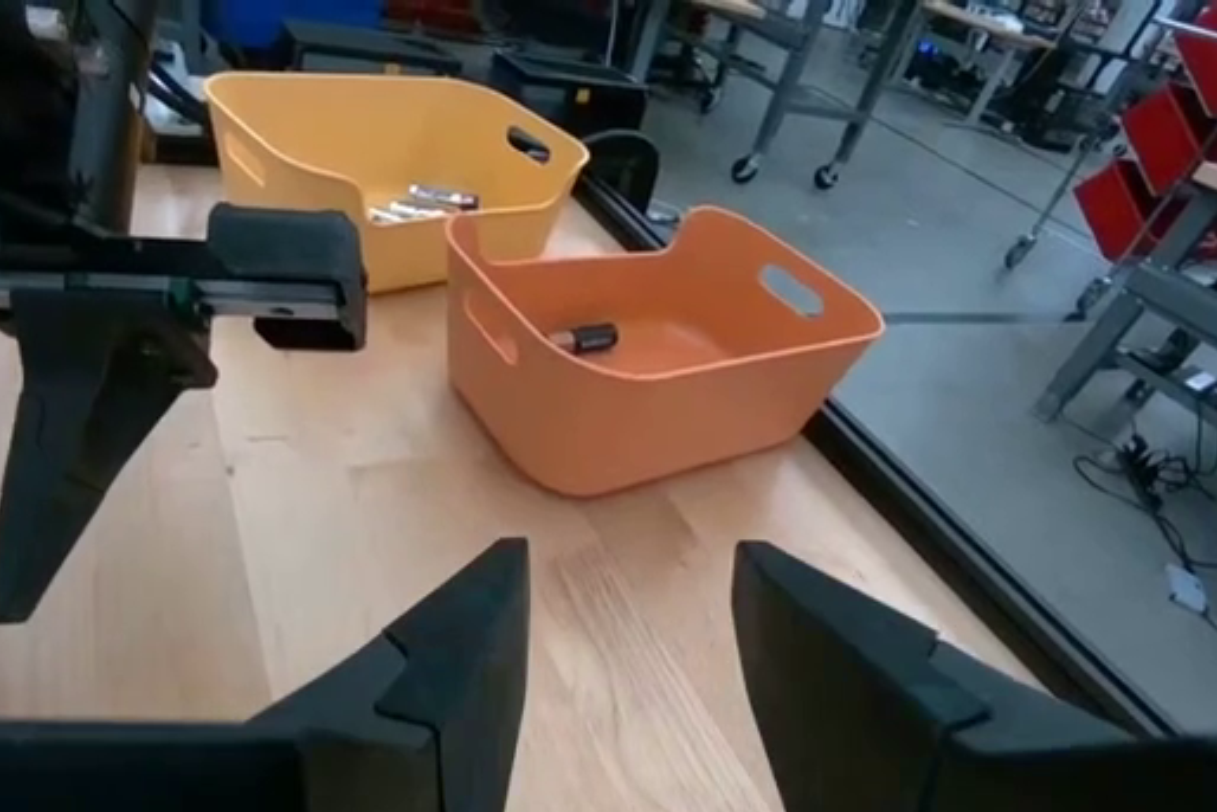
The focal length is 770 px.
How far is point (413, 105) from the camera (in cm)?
52.9
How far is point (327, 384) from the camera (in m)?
0.366
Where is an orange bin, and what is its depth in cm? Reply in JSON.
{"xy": [725, 365], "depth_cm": 31.7}
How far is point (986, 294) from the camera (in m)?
3.266
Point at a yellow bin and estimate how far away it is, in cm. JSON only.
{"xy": [330, 138], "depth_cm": 49.7}
